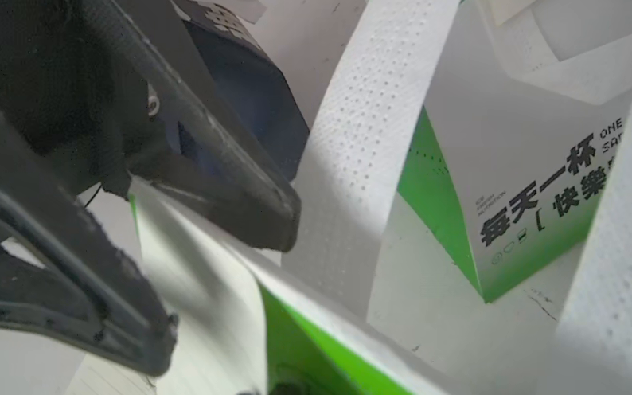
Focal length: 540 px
<question>Along the viewing direction, how far away is the surface at (505, 43) in centimetres?</question>
<answer>26.0</answer>
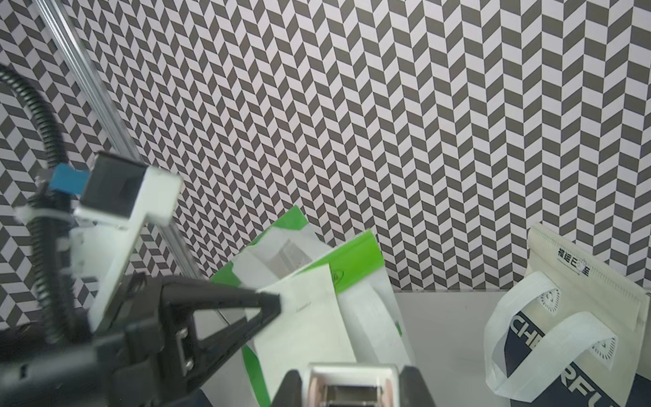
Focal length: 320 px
<question>Along the viewing direction, how far away is the surface at (295, 181) in centimetres?</question>
<answer>65.6</answer>
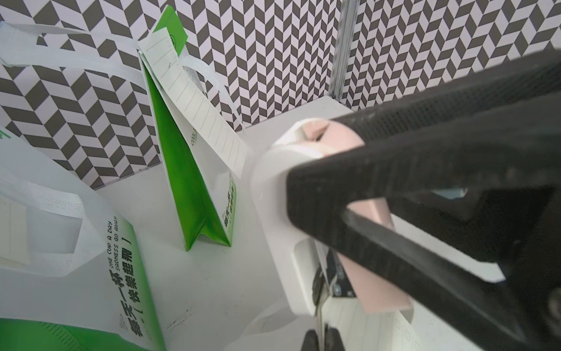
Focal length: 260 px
<question>Along the viewing direction, how far away is the surface at (162, 283) in centimetres?</question>
<answer>36.7</answer>
